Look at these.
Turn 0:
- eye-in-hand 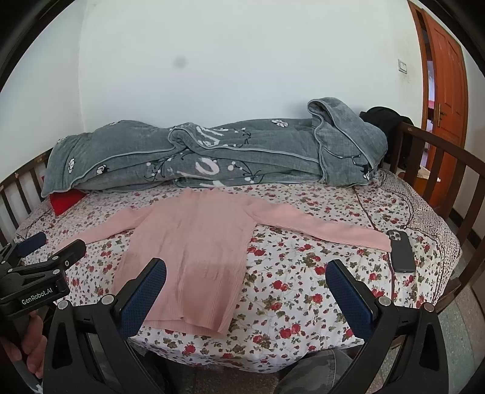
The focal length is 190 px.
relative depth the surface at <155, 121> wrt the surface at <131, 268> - 53.9 cm
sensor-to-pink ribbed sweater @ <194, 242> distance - 45.7 cm
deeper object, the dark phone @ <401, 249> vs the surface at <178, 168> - the surface at <178, 168>
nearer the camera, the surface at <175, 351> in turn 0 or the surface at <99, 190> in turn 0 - the surface at <175, 351> in turn 0
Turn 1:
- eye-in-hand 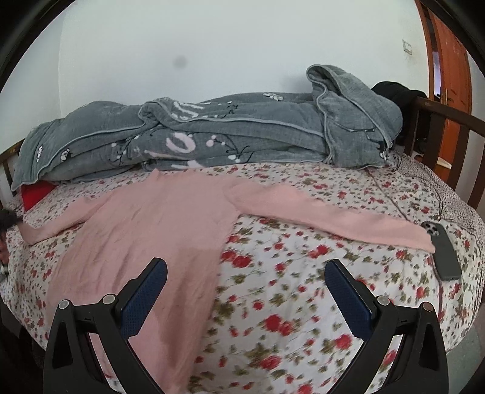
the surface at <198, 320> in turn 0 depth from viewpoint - 29.1 cm
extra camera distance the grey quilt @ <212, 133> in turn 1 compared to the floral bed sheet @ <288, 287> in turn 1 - 33.1 cm
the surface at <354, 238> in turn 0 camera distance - 41.5 cm
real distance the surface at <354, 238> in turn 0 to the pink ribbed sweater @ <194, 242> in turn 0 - 40.9 cm
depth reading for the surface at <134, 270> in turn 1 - 22.0 cm
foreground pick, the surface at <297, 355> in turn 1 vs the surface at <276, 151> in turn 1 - the surface at <297, 355> in turn 1
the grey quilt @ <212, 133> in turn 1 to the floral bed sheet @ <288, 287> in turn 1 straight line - 47.9 cm
